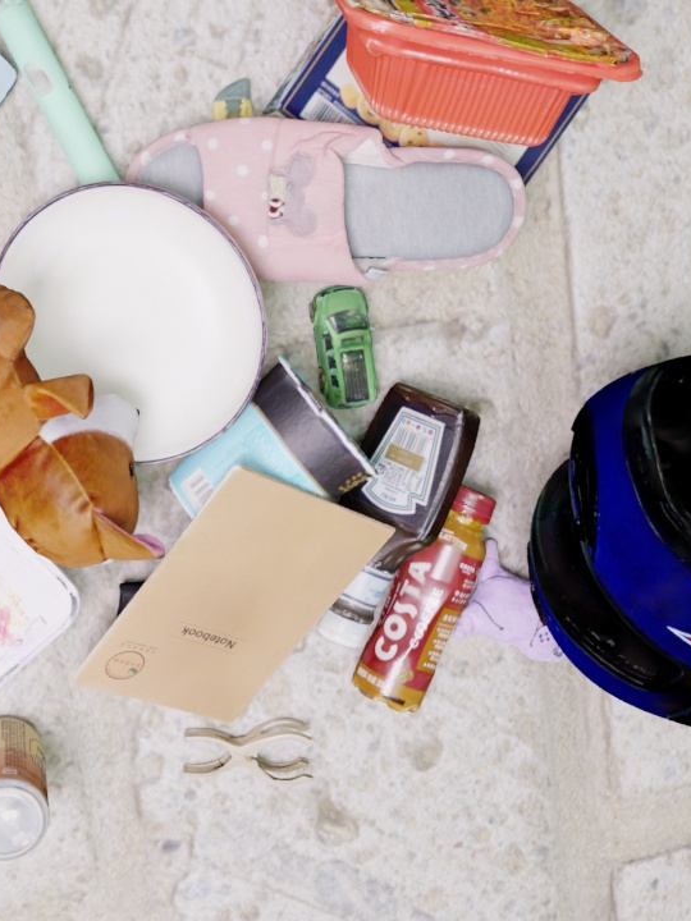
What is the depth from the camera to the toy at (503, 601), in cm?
92.6
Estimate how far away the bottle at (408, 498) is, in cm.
86.9
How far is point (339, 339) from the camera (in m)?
0.840
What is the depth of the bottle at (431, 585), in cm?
89.4
